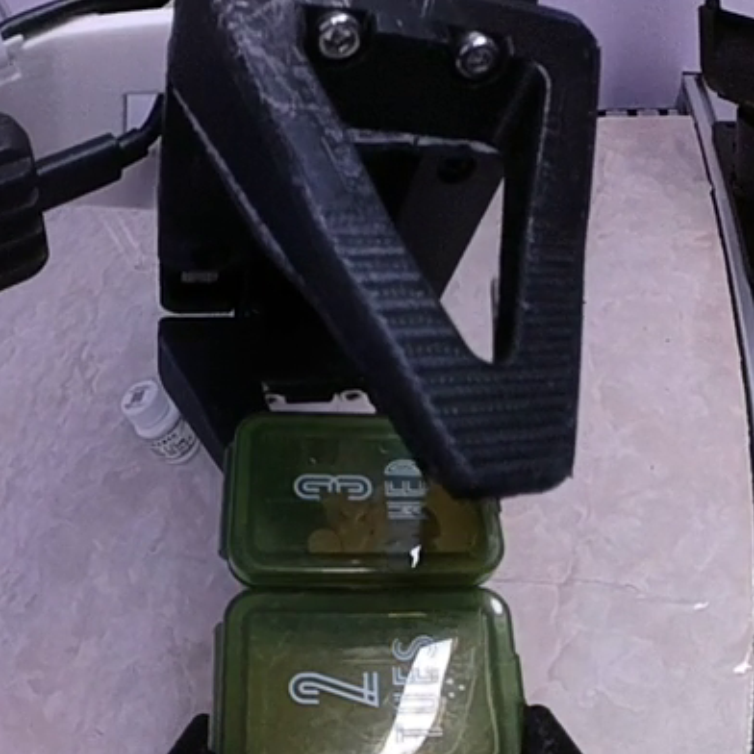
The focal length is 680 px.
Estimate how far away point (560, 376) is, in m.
0.077
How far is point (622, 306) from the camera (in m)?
0.384
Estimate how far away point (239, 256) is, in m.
0.145
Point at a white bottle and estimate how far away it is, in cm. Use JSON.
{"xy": [150, 412], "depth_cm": 37.6}
